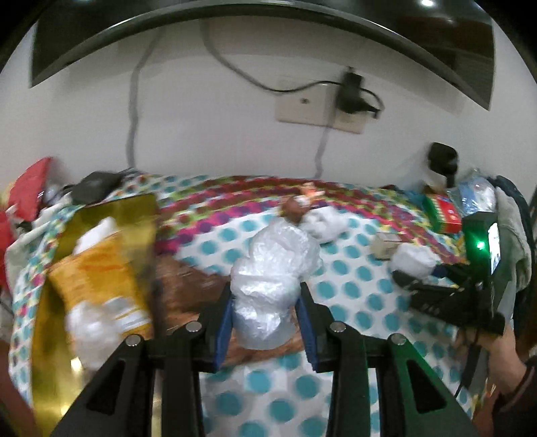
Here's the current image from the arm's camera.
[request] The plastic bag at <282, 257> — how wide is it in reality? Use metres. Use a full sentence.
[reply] Side to side, the width of the plastic bag at <282, 257> is about 0.038 metres.
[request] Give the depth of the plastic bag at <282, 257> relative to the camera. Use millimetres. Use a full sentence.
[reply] The camera is separated from the plastic bag at <282, 257> by 110 millimetres.
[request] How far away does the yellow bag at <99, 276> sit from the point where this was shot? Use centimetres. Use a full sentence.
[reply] Seen from the camera, the yellow bag at <99, 276> lies at a depth of 15.2 centimetres.
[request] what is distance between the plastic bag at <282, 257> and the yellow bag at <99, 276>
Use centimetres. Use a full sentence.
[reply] distance from the plastic bag at <282, 257> to the yellow bag at <99, 276> is roughly 18.1 centimetres
